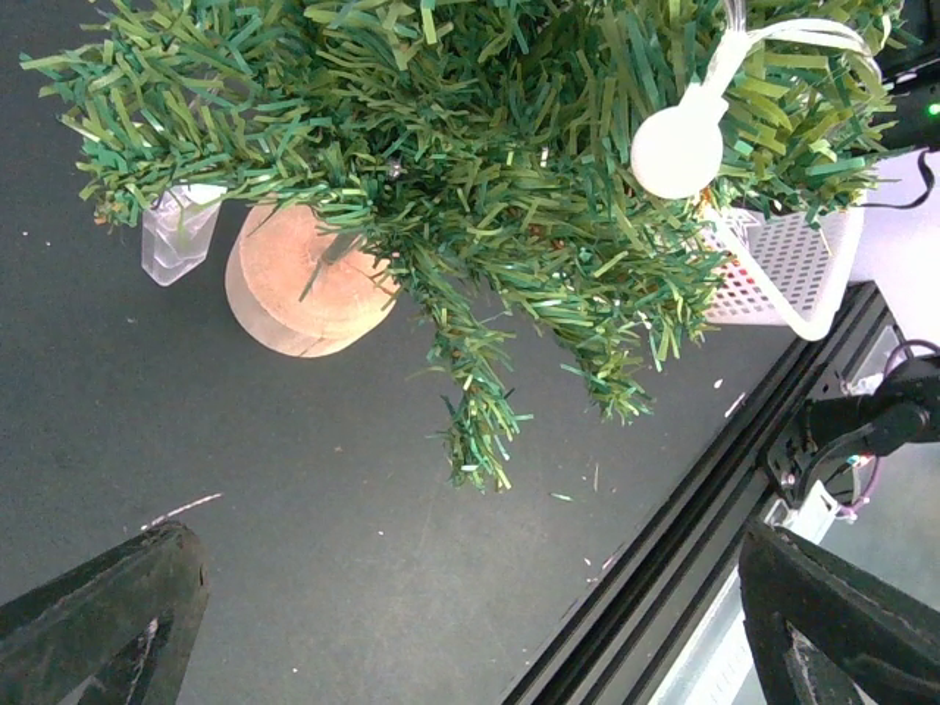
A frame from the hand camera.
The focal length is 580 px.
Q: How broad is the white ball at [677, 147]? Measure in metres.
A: 0.016 m
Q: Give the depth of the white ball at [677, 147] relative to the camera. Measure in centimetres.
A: 9.8 cm
